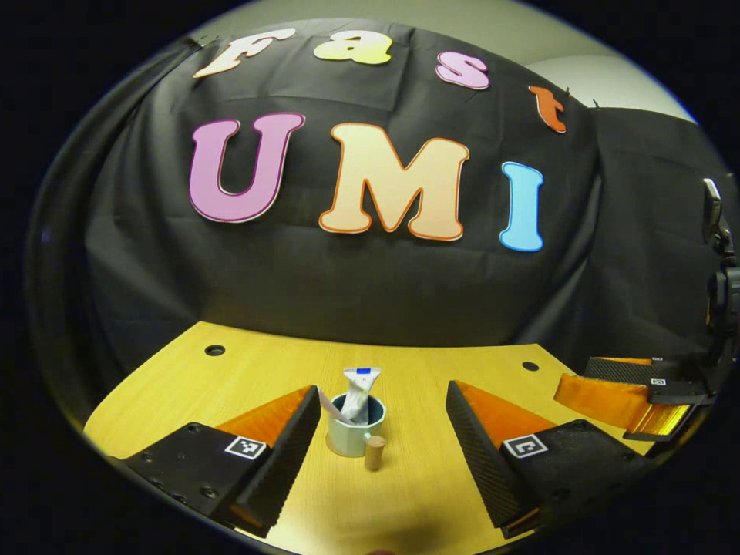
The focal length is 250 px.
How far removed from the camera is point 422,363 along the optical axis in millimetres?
594

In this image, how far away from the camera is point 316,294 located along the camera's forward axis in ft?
2.007

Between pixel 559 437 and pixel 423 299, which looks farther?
pixel 423 299

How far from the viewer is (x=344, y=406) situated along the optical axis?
0.955 feet

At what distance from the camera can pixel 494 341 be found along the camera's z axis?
715 mm

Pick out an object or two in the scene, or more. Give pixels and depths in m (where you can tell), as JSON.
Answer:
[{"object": "small wooden cylinder", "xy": [374, 453], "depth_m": 0.243}, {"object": "toothbrush", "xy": [332, 408]}, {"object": "wooden desktop", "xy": [424, 370], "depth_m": 0.565}]

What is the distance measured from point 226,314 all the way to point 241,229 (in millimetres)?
277

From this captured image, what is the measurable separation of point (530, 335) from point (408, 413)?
1.967 ft

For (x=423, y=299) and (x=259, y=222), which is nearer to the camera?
(x=259, y=222)

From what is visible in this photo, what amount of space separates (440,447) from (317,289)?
1.585 feet

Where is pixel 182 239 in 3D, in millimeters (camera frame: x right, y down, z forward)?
(-495, -115, 504)

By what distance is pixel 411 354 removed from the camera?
0.633 meters

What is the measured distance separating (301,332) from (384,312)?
0.236 m

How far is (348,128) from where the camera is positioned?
490 millimetres

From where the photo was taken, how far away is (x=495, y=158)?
0.550 meters

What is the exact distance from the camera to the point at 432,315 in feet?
2.173

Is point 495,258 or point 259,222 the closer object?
point 259,222

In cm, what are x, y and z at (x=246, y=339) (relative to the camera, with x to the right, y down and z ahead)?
(-34.0, 18.9, 59.5)
